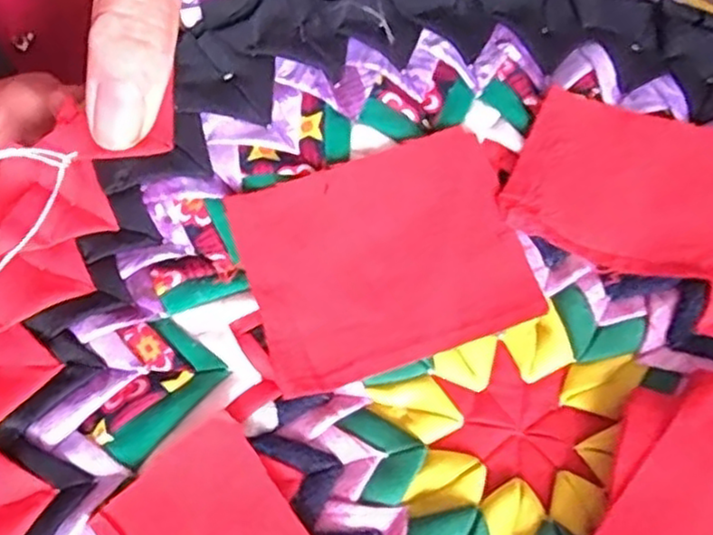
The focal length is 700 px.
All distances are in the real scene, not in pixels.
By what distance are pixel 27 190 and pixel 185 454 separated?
3.38 inches

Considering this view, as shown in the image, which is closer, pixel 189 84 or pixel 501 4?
pixel 189 84

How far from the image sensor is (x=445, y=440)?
0.176 meters

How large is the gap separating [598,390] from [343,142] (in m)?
0.091

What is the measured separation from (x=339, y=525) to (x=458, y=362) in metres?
0.050

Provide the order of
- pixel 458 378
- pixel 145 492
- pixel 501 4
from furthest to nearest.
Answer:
1. pixel 501 4
2. pixel 458 378
3. pixel 145 492

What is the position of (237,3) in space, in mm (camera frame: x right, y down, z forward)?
(-32, -71, 183)

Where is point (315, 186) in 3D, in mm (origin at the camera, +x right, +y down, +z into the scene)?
(-11, -22, 185)

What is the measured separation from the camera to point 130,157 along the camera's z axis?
18.2cm

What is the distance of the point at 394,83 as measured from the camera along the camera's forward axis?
19.7 cm

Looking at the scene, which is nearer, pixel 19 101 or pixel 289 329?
pixel 289 329

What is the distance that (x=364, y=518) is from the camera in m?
0.162

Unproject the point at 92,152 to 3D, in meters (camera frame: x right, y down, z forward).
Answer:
(-0.072, -0.032, 0.183)

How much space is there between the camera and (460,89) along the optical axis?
202mm

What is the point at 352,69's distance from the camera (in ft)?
0.637

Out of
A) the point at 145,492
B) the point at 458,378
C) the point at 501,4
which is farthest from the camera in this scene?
the point at 501,4

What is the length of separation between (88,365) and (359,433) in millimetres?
70

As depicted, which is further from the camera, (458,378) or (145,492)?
(458,378)

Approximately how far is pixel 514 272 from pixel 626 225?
32 mm

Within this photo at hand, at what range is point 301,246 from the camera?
182 mm

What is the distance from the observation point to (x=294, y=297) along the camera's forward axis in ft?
0.582

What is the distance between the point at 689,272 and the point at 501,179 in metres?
0.052

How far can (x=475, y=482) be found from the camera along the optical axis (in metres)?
0.170
